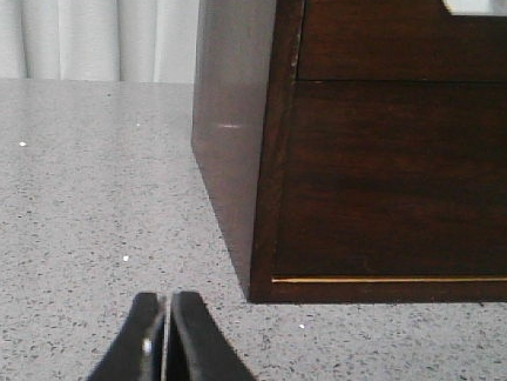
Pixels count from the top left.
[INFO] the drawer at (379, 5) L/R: right
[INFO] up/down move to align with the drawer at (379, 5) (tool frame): up by 5.0 centimeters
